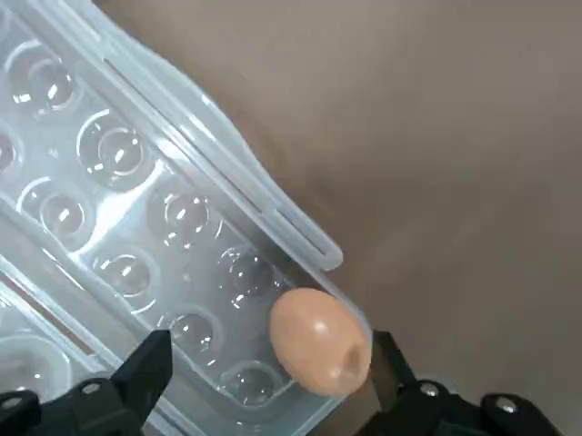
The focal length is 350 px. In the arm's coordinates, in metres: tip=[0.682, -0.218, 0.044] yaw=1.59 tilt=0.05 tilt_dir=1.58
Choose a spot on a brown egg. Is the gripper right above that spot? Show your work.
Brown egg: pixel (318, 340)
Going straight down, the gripper lands at: (274, 330)
Offset right in the picture ≈ 0.020 m
Offset up in the picture ≈ 0.000 m
Picture right, in the arm's axes = (cos(yaw), sin(yaw)) = (cos(1.59), sin(1.59)) = (-0.019, 1.000)
Picture up, in the arm's axes = (-sin(yaw), cos(yaw)) = (-1.000, -0.019)
Move = offset right · picture right + offset up · picture up = 0.020 · (-0.019, 1.000) + 0.000 · (-1.000, -0.019) = (0.000, 0.020) m
Goal = tip + move = (0.682, -0.218) + (0.000, 0.020) = (0.682, -0.198) m
Distance to move = √(0.000² + 0.020²) = 0.02000 m
Lined up (within 0.02 m)? 0.02000 ≥ 0.02, so no
